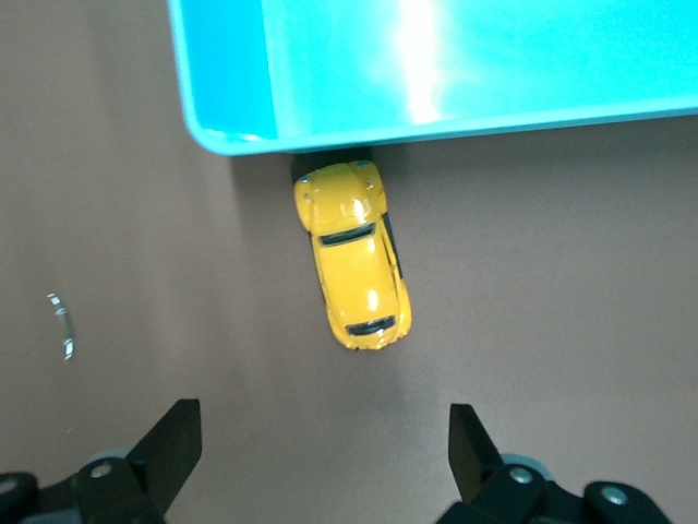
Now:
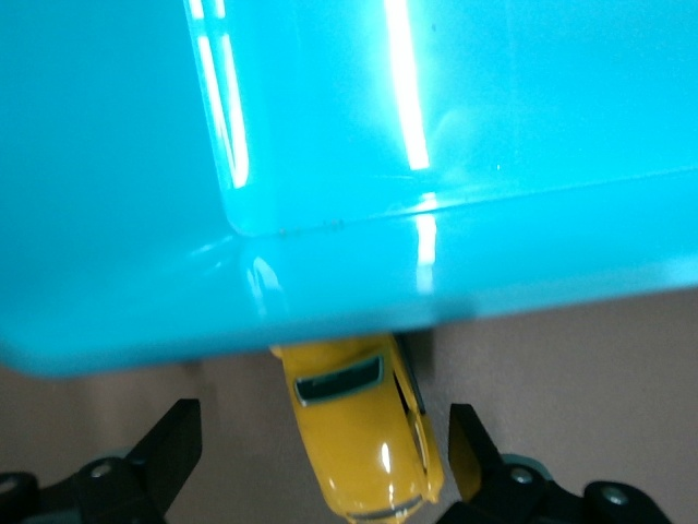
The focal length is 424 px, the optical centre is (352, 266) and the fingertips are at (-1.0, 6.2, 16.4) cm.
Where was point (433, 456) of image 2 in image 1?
[403, 293]
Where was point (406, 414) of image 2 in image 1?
[389, 264]
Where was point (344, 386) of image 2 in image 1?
[350, 237]
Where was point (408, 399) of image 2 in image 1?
[391, 256]
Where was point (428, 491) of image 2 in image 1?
[399, 319]
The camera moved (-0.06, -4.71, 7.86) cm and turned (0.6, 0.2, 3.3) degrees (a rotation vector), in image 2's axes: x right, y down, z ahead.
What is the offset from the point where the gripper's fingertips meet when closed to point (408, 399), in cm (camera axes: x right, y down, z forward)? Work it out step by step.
Match in image 1: (391, 256)
Lens distortion: small
Without the rotation = (391, 256) rotated by (-0.6, -0.2, -3.3) degrees = (389, 258)
Parallax in y = 258 - 399 = -141 px
Pixels from centre = 258 - 266 = -8 px
Depth = (focal length * move down - pixels from centre * move ahead) / parallax = (424 * (-4.71) - (-8) * 7.86) / (-141) = (-1997.04 - (-62.88)) / (-141) = -1934.16 / (-141) = 13.7 cm
Right of the camera = (x - centre x) * depth / focal length = (408 - 352) * 13.7 / 424 = 1.8 cm
Down from the camera = (y - centre y) * depth / focal length = (399 - 266) * 13.7 / 424 = 4.3 cm
Offset = (right, down, depth) - fingertips = (1.8, 4.3, 13.7) - (-1.0, 6.2, 16.4) = (2.8, -1.9, -2.7) cm
Between the fingers? no
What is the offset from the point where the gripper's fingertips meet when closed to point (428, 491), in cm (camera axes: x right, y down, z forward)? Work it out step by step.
Match in image 1: (399, 319)
Lens distortion: small
Without the rotation = (399, 319) rotated by (-0.6, -0.2, -3.3) degrees = (401, 321)
Parallax in y = 321 - 491 = -170 px
Pixels from centre = 321 - 266 = 55 px
Depth = (focal length * move down - pixels from centre * move ahead) / parallax = (424 * (-4.71) - 55 * 7.86) / (-170) = (-1997.04 - 432.3) / (-170) = -2429.34 / (-170) = 14.3 cm
Right of the camera = (x - centre x) * depth / focal length = (428 - 352) * 14.3 / 424 = 2.6 cm
Down from the camera = (y - centre y) * depth / focal length = (491 - 266) * 14.3 / 424 = 7.6 cm
Offset = (right, down, depth) - fingertips = (2.6, 7.6, 14.3) - (-1.0, 6.2, 16.4) = (3.6, 1.4, -2.1) cm
Between the fingers? maybe
